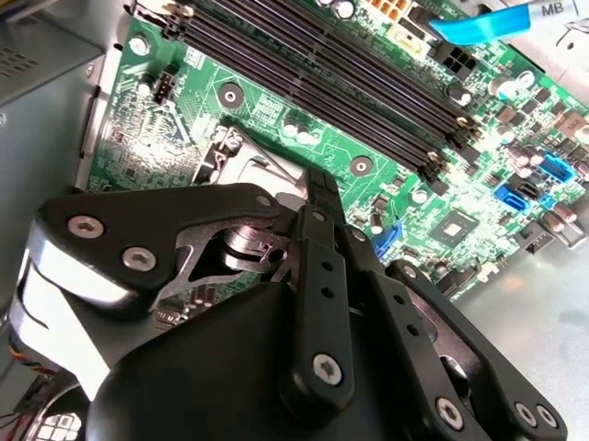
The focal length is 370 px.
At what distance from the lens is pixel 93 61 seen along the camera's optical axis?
158 millimetres

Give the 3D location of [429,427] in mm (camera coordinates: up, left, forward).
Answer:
(-36, -23, 62)

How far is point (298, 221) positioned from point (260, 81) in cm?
7.5

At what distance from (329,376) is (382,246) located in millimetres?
150

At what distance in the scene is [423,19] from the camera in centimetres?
13.7

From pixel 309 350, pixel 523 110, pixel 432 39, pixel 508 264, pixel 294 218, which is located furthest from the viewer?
pixel 508 264

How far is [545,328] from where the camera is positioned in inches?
8.09

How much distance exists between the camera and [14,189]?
0.462 ft

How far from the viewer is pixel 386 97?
165mm

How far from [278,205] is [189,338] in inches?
2.45

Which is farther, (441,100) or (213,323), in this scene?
(441,100)

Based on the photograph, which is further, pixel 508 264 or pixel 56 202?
pixel 508 264

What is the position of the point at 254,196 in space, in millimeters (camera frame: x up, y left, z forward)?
(7, 12, 117)

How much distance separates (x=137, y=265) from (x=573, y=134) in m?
0.207

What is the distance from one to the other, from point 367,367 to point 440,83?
13.9cm

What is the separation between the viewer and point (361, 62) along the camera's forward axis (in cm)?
15.5

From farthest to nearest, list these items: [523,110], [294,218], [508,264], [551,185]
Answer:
[508,264], [551,185], [523,110], [294,218]

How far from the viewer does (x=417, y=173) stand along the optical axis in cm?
18.6

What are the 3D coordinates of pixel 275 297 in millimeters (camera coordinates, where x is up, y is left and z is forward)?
(-18, 4, 85)

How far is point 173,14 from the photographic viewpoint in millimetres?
138

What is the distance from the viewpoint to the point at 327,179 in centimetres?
15.7

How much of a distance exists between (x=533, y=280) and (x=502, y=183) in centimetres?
7.2
